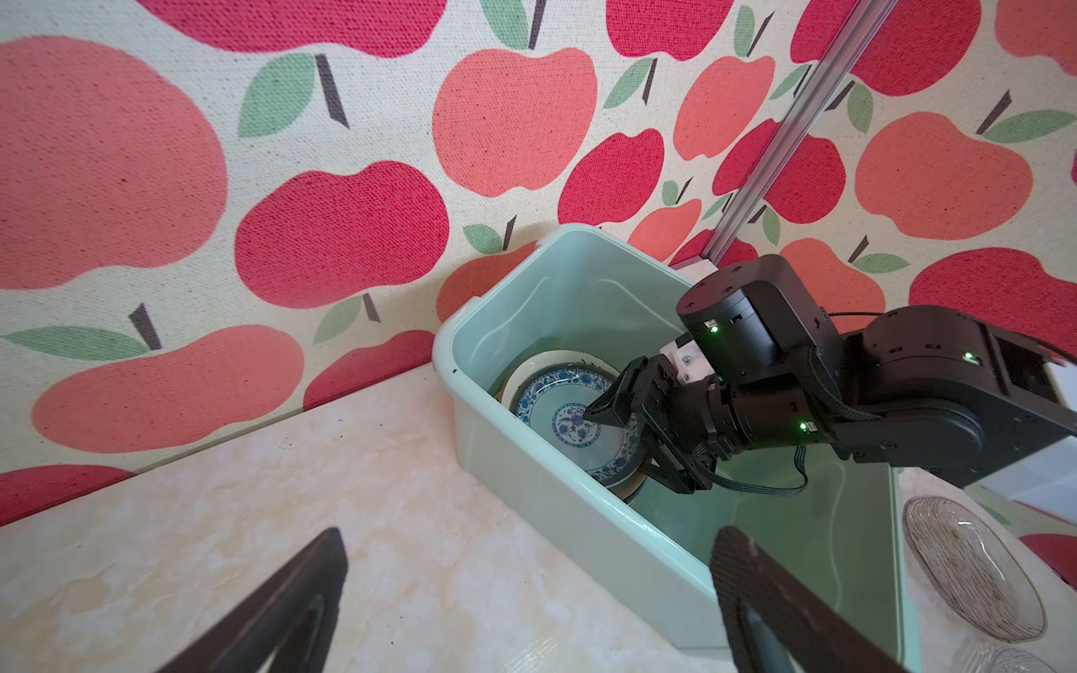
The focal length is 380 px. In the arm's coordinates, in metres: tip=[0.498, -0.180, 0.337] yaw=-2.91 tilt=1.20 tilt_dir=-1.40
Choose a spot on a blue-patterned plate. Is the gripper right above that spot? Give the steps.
Blue-patterned plate: pixel (551, 400)
Spot straight below the gripper: (469, 651)
Error right in the image ~ 0.072 m
Error up in the image ~ 0.213 m
Image right, in the arm's axes = (cos(yaw), sin(yaw)) = (cos(-2.91), sin(-2.91)) = (-0.973, -0.230)
Image up, in the arm's axes = (-sin(yaw), cos(yaw)) = (0.230, -0.973)
Move = error right * image right + error up * image up = 0.072 * (-0.973, -0.230) + 0.213 * (0.230, -0.973) = (-0.021, -0.224) m
Target = tip + move = (0.498, -0.180) + (-0.021, -0.224) = (0.477, -0.404) m
Distance to move = sqrt((-0.021)**2 + (-0.224)**2) = 0.225 m
Lined up (within 0.02 m)? 0.225 >= 0.02, so no
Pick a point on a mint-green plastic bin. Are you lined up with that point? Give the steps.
Mint-green plastic bin: pixel (589, 295)
Spot straight below the gripper: (469, 651)
Error right in the image ~ 0.110 m
Error up in the image ~ 0.315 m
Image right, in the arm's axes = (cos(yaw), sin(yaw)) = (cos(-2.91), sin(-2.91)) = (-0.973, -0.230)
Image up, in the arm's axes = (-sin(yaw), cos(yaw)) = (0.230, -0.973)
Move = error right * image right + error up * image up = 0.110 * (-0.973, -0.230) + 0.315 * (0.230, -0.973) = (-0.035, -0.332) m
Target = tip + move = (0.498, -0.180) + (-0.035, -0.332) = (0.463, -0.512) m
Distance to move = sqrt((-0.035)**2 + (-0.332)**2) = 0.334 m
Lined up (within 0.02 m)? 0.334 >= 0.02, so no
